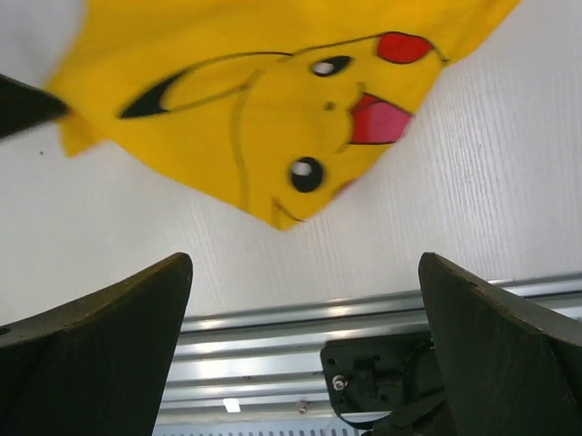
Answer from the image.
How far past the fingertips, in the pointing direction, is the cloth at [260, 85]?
That'd be 18.3 centimeters.
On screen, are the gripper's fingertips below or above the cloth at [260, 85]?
The gripper's fingertips appear below the cloth at [260, 85] in the image.
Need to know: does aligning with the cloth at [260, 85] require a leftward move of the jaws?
Yes.
